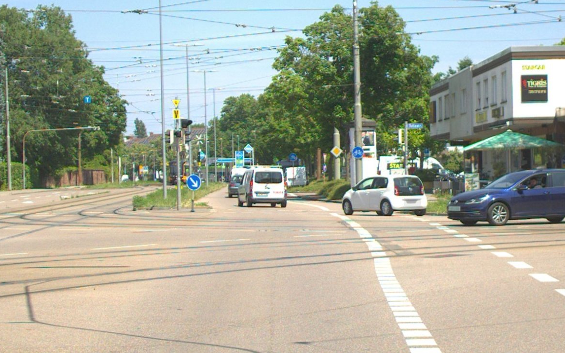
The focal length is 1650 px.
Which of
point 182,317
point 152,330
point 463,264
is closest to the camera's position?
point 152,330

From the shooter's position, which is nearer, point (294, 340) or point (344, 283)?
point (294, 340)

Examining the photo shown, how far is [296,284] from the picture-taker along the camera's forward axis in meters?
21.8

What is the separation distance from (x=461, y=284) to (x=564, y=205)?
21851mm

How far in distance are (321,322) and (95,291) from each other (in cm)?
541

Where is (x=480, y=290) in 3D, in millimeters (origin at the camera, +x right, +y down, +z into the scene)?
(2472, 1407, 20613)

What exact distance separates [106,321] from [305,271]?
7.91m

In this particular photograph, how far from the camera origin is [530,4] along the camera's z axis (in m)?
39.2

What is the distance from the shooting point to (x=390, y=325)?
52.8ft

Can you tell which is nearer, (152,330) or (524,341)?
(524,341)

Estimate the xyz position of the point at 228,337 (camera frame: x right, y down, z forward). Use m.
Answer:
(-0.49, 1.45, 15.00)

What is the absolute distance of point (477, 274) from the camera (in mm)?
23350

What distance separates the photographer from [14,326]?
1624cm

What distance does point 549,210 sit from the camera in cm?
4309

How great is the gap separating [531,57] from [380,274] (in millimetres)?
54647

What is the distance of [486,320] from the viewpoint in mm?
16539

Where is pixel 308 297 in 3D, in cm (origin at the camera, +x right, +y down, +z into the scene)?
(31, 144, 1982)

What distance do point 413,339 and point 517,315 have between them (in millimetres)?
2626

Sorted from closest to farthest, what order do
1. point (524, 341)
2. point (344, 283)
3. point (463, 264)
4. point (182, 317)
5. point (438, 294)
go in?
point (524, 341)
point (182, 317)
point (438, 294)
point (344, 283)
point (463, 264)

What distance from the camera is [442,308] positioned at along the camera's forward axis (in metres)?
17.8

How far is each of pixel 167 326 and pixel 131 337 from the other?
1.14m

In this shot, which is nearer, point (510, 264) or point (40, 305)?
point (40, 305)

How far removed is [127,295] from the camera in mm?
20191
